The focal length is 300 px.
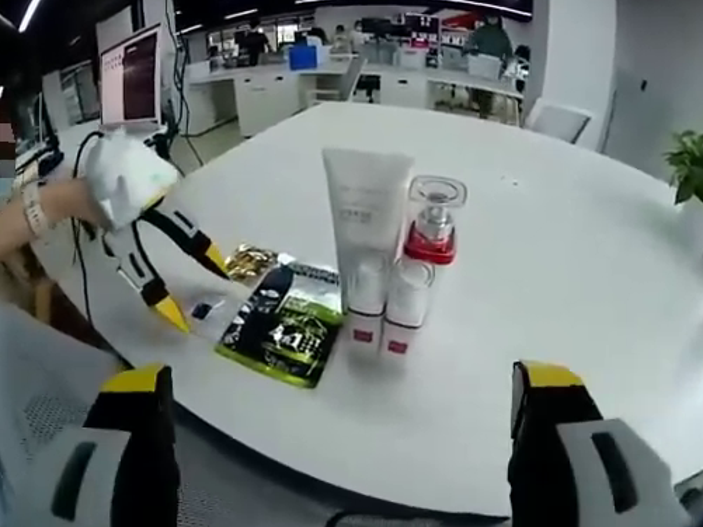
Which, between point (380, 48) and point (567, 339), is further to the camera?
point (380, 48)

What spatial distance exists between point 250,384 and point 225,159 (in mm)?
598

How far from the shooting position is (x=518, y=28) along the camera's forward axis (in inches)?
127.06

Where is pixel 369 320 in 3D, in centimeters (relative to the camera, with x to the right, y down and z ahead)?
(1.4, 4.3, 21.9)

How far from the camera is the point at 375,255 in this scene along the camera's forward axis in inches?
8.20

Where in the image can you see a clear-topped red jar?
[435, 227]

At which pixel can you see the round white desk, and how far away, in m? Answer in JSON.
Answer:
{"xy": [570, 252], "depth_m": 0.380}

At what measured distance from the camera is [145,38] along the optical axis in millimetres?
369

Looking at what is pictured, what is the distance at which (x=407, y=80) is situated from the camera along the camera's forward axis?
2.004 meters

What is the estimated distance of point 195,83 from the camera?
8.576 ft

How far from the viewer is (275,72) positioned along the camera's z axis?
236.8cm

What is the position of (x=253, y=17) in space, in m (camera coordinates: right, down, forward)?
(-1.733, -4.334, 3.684)

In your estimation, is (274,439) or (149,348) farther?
(149,348)

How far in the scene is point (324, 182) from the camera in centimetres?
54.3

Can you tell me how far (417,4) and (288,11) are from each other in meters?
2.276

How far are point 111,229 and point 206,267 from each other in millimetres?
129

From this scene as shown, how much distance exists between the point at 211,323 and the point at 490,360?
29.9cm

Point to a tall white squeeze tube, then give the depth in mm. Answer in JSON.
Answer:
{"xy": [366, 244], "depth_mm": 215}

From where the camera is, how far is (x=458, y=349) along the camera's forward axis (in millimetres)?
277

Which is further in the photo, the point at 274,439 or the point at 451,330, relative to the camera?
the point at 451,330
